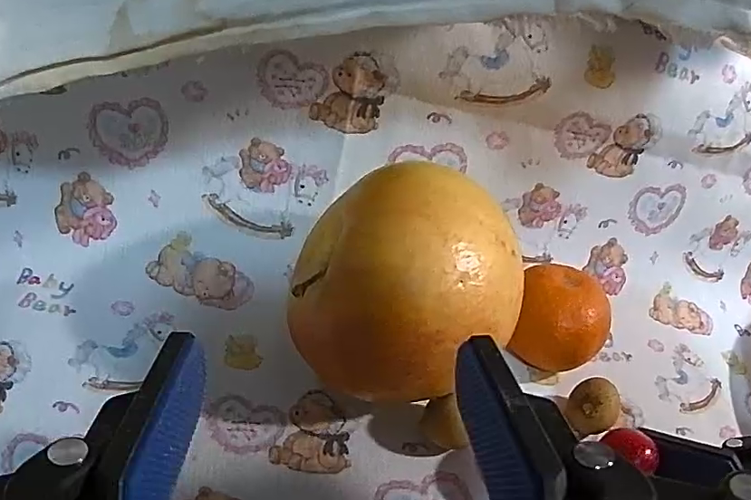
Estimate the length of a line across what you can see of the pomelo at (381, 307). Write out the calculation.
Actual size ≈ 8.5 cm
Edge pixels: (313, 371), (496, 201)
Size in pixels = √((496 − 313)² + (371 − 201)²) = 250 px
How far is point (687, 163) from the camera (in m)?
0.242
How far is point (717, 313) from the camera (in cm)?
27.3
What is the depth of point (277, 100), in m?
0.226
